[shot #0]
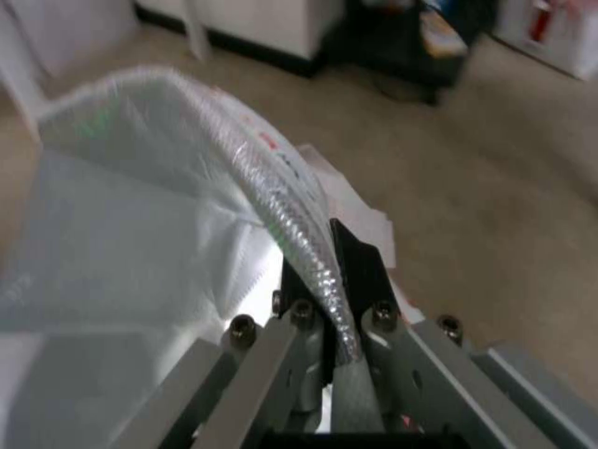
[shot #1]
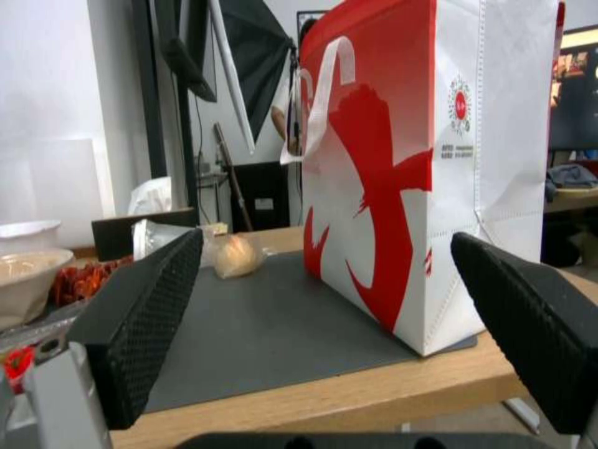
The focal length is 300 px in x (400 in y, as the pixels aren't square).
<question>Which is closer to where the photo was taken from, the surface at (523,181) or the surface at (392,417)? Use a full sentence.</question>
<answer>Of the surface at (523,181) and the surface at (392,417), the one in front from the camera's view is the surface at (392,417).</answer>
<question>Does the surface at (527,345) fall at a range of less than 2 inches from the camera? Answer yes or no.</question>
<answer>No.</answer>
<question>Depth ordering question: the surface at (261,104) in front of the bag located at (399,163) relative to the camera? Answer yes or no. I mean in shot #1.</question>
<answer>No.</answer>
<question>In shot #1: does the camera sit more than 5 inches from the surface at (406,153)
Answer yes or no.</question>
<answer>Yes.</answer>
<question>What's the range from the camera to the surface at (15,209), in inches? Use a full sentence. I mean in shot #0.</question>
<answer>The range from the camera to the surface at (15,209) is 28 inches.</answer>
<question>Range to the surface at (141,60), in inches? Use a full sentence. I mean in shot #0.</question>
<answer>The surface at (141,60) lies at roughly 43 inches from the camera.</answer>
